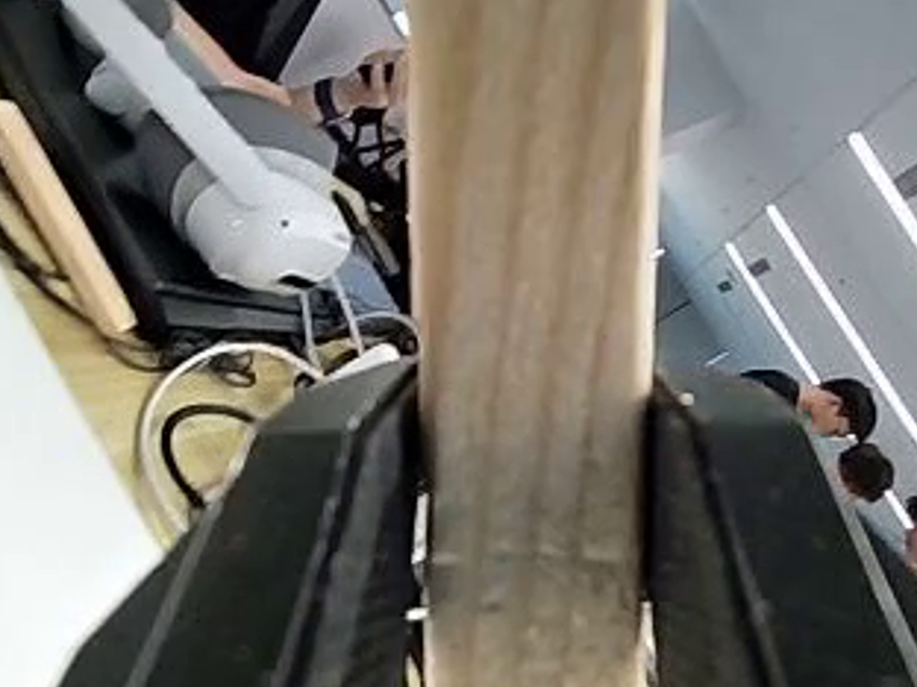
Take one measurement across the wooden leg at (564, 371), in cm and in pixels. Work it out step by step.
Physical size ≈ 2.3 cm
Edge pixels: (421, 371), (651, 371)
Apparent size = 651 - 421 = 230 px
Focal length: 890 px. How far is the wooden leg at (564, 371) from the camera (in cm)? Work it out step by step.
Depth = focal length × physical size / apparent size = 890 × 2.3 / 230 = 8.9 cm
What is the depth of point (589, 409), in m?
0.09
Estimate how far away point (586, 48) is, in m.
0.09
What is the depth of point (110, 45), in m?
0.56
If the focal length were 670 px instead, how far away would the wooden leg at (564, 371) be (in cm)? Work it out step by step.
Depth = focal length × physical size / apparent size = 670 × 2.3 / 230 = 6.7 cm
